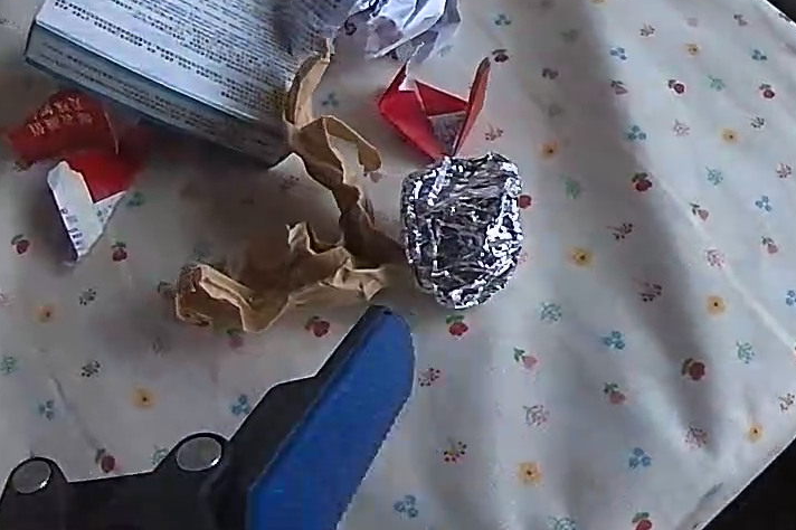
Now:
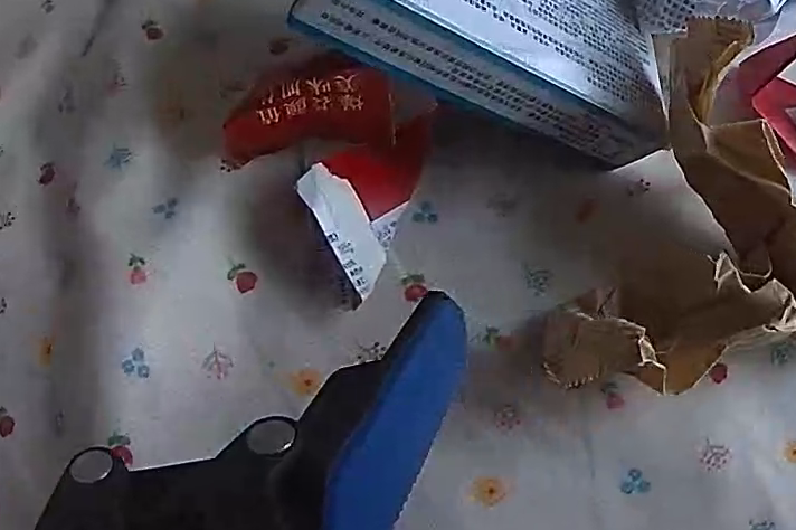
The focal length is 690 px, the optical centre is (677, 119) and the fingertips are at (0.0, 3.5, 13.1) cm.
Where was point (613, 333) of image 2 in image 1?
[209, 280]
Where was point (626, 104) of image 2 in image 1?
[256, 112]
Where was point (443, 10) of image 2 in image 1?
[108, 47]
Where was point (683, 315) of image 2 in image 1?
[280, 274]
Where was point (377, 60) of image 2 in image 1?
[83, 86]
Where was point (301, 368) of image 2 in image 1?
[45, 305]
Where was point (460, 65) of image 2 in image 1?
[127, 85]
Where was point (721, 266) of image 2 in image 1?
[294, 233]
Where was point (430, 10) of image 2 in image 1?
[98, 48]
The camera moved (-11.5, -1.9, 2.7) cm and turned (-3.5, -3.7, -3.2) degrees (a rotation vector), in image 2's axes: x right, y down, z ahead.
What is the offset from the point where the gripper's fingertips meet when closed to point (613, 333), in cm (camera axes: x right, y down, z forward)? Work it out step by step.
Same point in image 1: (209, 280)
Lens distortion: too large to triangulate
Estimated depth ≈ 14.5 cm
Right of the camera ≈ -1.4 cm
Down from the camera ≈ 4.7 cm
From the fingertips = (right, down, depth) - fingertips = (-1.4, 4.7, 14.5) - (0.0, 3.5, 13.1) = (-1.4, 1.2, 1.4) cm
Between the fingers? maybe
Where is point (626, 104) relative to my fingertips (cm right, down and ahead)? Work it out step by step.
Same point in image 1: (256, 112)
Lens distortion: too large to triangulate
Estimated depth ≈ 18.2 cm
Right of the camera = (x - centre x) × depth / focal length = (626 - 677) × 18.2 / 690 = -1.3 cm
Down from the camera = (y - centre y) × depth / focal length = (104 - 119) × 18.2 / 690 = -0.4 cm
From the fingertips = (right, down, depth) - fingertips = (-1.3, -0.4, 18.2) - (0.0, 3.5, 13.1) = (-1.3, -3.9, 5.1) cm
Between the fingers? no
